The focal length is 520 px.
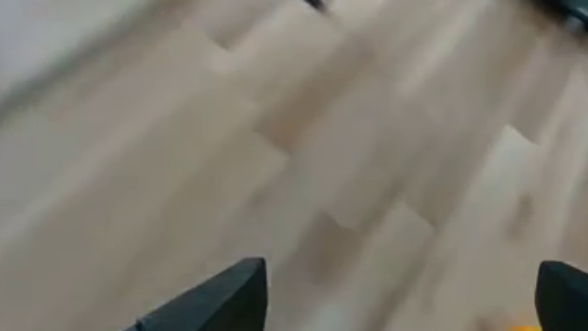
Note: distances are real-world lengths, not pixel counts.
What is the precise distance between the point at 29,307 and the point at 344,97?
0.885 feet

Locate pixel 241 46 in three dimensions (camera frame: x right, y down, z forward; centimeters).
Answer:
(-4.1, -9.7, 44.4)

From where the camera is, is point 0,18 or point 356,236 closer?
point 0,18

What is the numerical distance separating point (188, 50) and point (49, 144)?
12.5cm

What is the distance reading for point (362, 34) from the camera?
18.99 inches

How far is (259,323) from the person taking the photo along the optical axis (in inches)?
3.91

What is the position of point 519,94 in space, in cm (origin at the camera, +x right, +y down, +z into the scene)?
(22.2, -7.1, 49.6)

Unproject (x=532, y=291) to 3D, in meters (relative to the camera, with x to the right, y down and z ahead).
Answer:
(0.191, 0.101, 0.393)

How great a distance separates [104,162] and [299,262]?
147 millimetres

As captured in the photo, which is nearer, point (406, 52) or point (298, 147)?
point (298, 147)

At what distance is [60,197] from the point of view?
351 mm

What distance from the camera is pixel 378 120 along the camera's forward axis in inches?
17.31

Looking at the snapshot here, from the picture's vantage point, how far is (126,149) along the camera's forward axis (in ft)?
1.24

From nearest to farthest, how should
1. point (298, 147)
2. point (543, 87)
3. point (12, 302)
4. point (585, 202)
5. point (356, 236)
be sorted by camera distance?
point (12, 302) < point (356, 236) < point (298, 147) < point (585, 202) < point (543, 87)

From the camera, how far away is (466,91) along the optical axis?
480 millimetres

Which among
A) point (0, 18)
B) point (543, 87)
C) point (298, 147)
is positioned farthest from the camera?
point (543, 87)

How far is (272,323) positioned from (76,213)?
5.57 inches

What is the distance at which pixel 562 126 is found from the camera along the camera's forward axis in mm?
489

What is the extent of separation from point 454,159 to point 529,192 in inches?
2.97

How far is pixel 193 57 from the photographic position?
427mm

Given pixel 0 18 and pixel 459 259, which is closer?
pixel 0 18

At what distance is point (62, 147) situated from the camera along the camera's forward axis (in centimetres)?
36.8

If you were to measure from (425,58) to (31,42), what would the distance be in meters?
0.35
